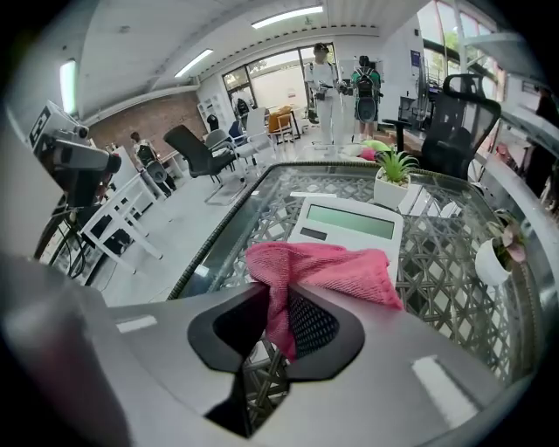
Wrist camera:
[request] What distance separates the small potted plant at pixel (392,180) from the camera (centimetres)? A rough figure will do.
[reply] 16 cm
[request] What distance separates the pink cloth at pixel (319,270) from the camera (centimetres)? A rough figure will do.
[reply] 10 cm
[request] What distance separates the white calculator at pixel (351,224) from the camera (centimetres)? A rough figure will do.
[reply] 14 cm
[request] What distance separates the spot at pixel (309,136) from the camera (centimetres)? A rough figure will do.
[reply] 295 cm
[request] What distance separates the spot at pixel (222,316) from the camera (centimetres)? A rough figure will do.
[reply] 6 cm
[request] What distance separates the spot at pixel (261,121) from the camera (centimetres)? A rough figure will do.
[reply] 147 cm
